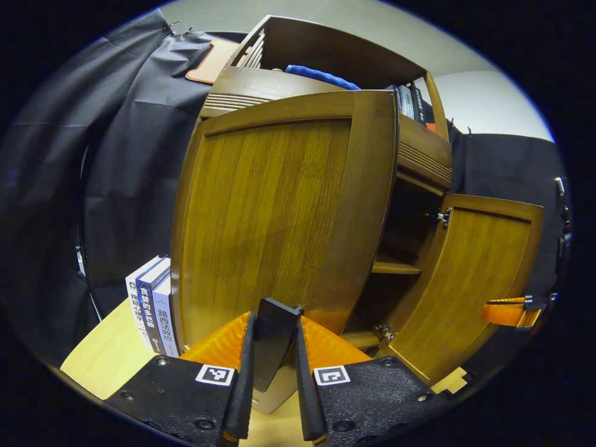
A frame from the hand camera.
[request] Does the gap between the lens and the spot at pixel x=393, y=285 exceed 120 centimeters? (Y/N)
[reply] N
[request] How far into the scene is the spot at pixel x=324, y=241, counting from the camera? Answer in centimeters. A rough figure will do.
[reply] 13 centimeters
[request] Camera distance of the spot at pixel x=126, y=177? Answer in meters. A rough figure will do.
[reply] 0.42 meters
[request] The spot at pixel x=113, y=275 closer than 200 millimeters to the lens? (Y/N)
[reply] N
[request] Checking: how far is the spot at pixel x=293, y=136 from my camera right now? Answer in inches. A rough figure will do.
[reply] 6 inches
